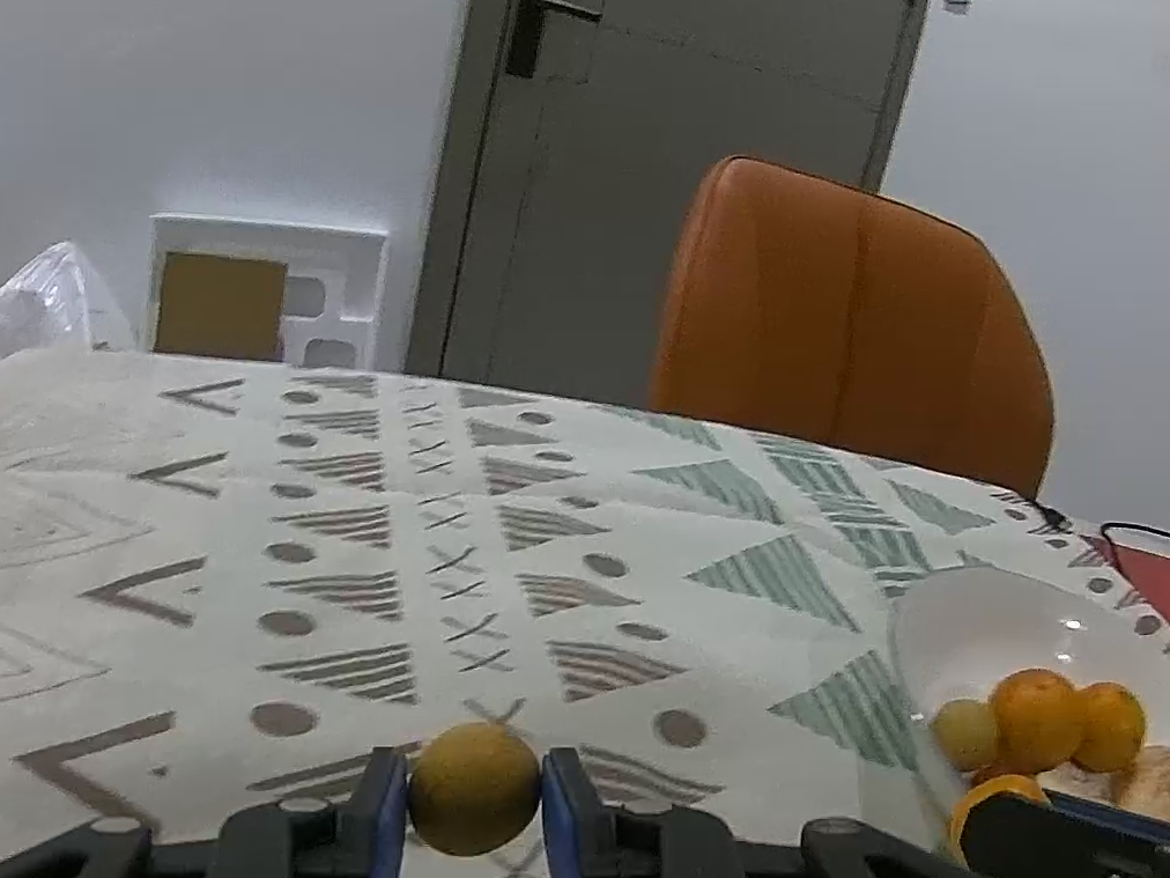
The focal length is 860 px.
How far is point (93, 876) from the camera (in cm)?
8.0
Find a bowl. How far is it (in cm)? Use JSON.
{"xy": [971, 624], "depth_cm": 31.5}
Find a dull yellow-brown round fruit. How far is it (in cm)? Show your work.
Location: (476, 775)
Opposite edges: (474, 723), (474, 855)
Size in pixels = 855 − 723 = 132 px
Physical size ≈ 2.2 cm
Depth = focal length × physical size / size in pixels = 860 × 2.2 / 132 = 14.3 cm
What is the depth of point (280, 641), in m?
0.269
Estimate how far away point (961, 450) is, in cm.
77.3
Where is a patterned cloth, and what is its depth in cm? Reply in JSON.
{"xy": [162, 588], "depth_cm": 28.4}
